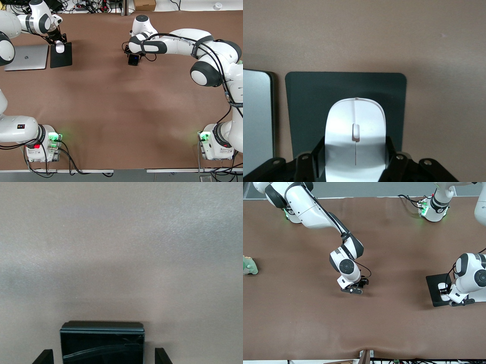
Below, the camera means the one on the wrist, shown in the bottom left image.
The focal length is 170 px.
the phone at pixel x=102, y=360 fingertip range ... 0.020 m
